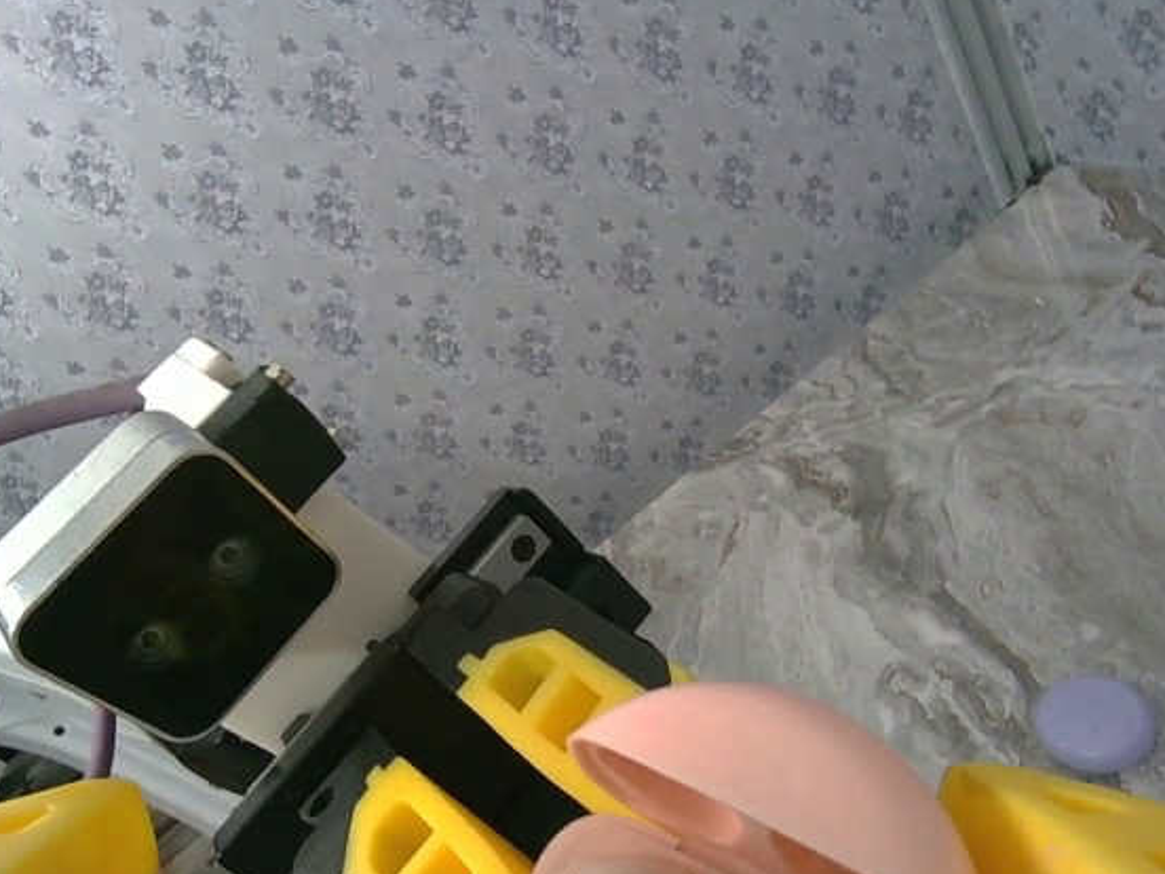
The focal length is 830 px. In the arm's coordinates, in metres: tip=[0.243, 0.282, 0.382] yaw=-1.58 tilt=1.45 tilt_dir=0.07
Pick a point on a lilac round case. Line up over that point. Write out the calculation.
Lilac round case: pixel (1094, 723)
Spot straight below the gripper: below the image
Gap right in the image ≈ 0.094 m
Gap up in the image ≈ 0.203 m
Image right, in the arm's axes = (cos(yaw), sin(yaw)) = (cos(-1.58), sin(-1.58)) = (-0.009, -1.000)
Image up, in the arm's axes = (-sin(yaw), cos(yaw)) = (1.000, -0.009)
Move = gap right × image right + gap up × image up = 0.094 × (-0.009, -1.000) + 0.203 × (1.000, -0.009) = (0.202, -0.096) m
Goal = tip + move = (0.243, 0.282) + (0.202, -0.096) = (0.445, 0.186) m
Length of the move = √(0.202² + (-0.096)²) = 0.224 m
Lined up before the move (within 0.02 m)? 0.224 ≥ 0.02, so no
